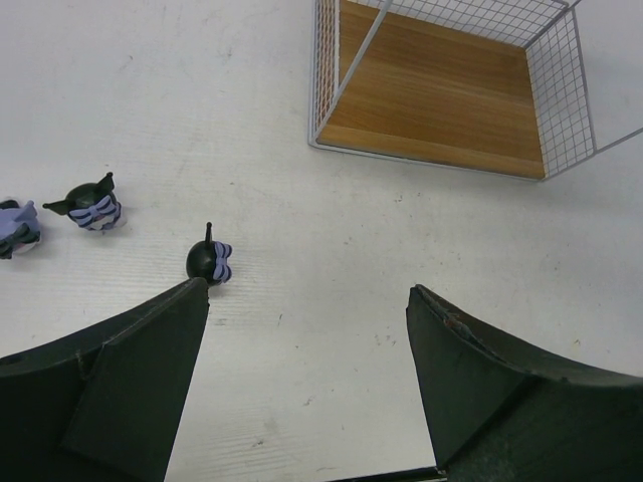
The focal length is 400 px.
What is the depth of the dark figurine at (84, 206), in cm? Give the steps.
Actual size ≈ 3.6 cm
Opposite edges: (76, 187), (95, 230)
Size in pixels = √((95 - 76)² + (230 - 187)²) = 47 px
Distance from the camera = focal length × actual size / size in pixels = 400 × 3.6 / 47 = 30.6 cm
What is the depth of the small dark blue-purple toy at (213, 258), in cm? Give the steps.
Actual size ≈ 3.4 cm
Opposite edges: (194, 246), (230, 269)
Size in pixels = √((230 - 194)² + (269 - 246)²) = 43 px
Distance from the camera = focal length × actual size / size in pixels = 400 × 3.4 / 43 = 31.6 cm
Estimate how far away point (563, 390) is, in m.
0.053
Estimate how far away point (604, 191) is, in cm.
51.5
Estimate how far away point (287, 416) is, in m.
0.341
